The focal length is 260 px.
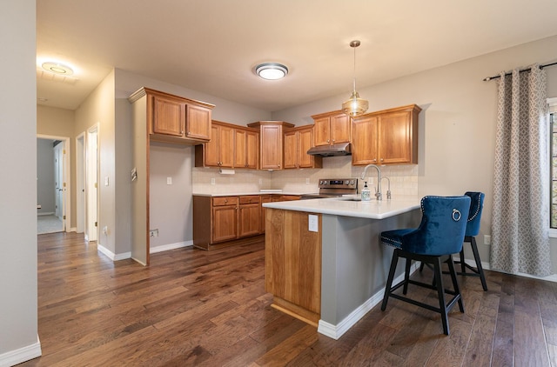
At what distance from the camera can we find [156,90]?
12.8ft

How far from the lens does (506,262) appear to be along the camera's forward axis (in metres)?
3.16

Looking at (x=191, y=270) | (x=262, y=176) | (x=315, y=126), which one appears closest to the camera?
(x=191, y=270)

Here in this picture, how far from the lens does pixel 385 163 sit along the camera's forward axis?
4.02 metres

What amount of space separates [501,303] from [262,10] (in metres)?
3.53

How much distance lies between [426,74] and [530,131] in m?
1.52

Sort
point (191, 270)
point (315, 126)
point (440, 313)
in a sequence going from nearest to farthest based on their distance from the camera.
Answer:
point (440, 313), point (191, 270), point (315, 126)

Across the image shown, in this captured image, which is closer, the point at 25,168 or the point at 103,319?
the point at 25,168

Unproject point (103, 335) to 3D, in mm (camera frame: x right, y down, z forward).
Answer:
(-1283, 1111, 1929)

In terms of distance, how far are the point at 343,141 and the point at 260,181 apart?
2.17 m

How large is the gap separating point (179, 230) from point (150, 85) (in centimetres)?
240

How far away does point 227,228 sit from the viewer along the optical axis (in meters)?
4.50

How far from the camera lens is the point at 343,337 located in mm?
1896

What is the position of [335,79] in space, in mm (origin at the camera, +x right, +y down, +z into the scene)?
(908, -1656, 4199)

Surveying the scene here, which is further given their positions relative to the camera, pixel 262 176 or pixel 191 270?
pixel 262 176

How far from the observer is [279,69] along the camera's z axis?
12.1ft

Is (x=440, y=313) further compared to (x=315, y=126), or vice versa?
(x=315, y=126)

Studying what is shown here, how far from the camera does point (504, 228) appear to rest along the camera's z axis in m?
3.17

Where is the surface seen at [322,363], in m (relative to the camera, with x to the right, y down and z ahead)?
(0.27, 1.12, 1.64)

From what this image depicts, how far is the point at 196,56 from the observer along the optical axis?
3.41m

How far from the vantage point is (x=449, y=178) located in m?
3.65

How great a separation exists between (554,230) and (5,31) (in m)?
5.18

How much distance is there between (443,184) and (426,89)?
142cm
